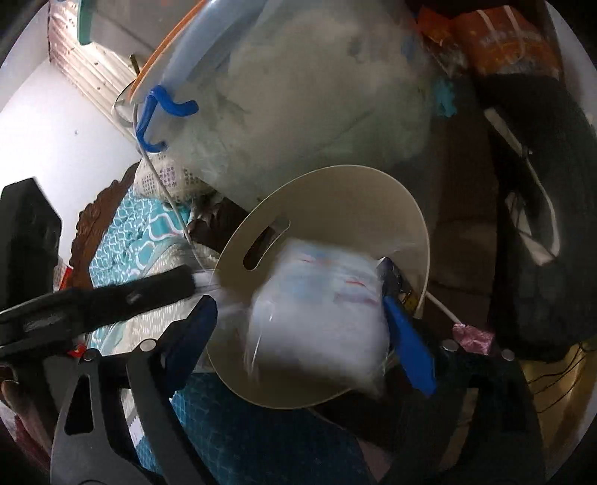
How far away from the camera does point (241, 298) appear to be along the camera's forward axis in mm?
234

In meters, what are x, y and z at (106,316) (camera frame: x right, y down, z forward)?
(-0.083, 0.033, 0.070)

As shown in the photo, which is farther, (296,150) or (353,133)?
(296,150)

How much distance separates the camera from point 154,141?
251 millimetres

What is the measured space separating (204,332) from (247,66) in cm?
18.6

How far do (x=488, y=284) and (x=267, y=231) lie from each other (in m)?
0.306

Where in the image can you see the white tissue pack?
[321,317]

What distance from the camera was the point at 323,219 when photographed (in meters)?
0.240

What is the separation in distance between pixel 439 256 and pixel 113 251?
80.24 inches

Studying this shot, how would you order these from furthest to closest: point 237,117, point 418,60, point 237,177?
1. point 237,177
2. point 237,117
3. point 418,60

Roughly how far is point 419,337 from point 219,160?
1.038 ft

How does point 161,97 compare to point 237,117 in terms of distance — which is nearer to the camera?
point 161,97

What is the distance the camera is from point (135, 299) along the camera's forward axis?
0.275ft

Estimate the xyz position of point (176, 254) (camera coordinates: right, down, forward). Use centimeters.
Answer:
(-21.2, 2.6, 36.4)

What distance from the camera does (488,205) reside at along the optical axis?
27.4 centimetres

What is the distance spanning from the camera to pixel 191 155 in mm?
320

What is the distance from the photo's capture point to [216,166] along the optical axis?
32.3cm

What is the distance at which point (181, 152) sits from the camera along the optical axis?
31.7cm
